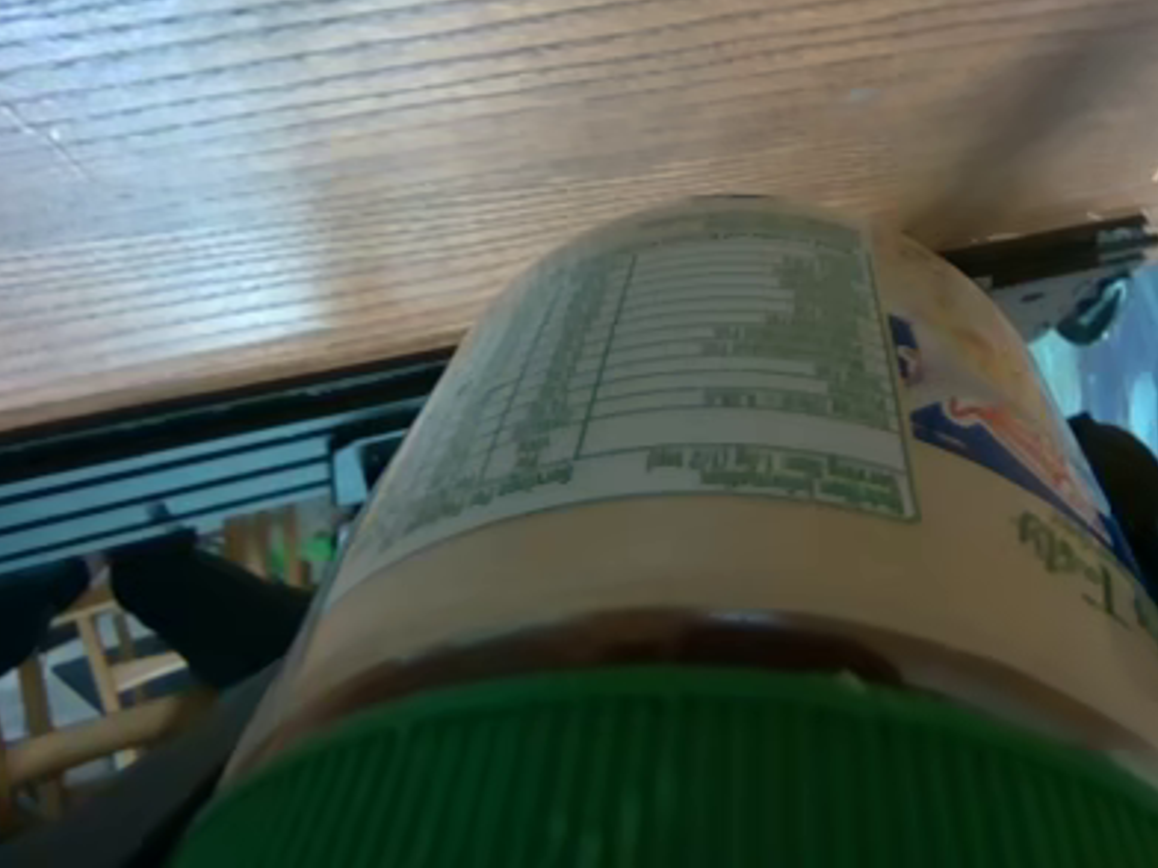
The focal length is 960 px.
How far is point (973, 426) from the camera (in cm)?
8.2
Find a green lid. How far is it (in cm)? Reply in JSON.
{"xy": [601, 766], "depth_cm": 5.4}
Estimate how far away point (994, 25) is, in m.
0.326
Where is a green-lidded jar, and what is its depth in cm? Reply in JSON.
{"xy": [739, 627], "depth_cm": 6.1}
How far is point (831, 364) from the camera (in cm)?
8.3
